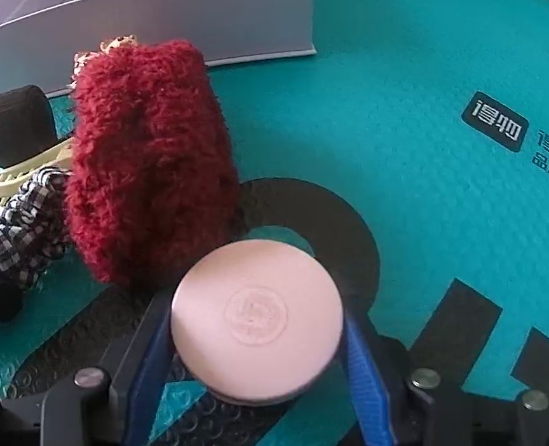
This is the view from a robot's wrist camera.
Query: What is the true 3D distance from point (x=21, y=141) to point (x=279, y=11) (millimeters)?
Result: about 151 millimeters
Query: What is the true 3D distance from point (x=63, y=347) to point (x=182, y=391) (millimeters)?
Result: about 51 millimeters
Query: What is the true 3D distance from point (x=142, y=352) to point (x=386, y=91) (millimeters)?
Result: about 185 millimeters
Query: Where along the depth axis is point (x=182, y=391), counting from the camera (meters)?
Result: about 0.123 meters
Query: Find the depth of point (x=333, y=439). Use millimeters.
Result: about 114 millimeters
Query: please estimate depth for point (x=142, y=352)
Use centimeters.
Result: about 8.8 centimeters
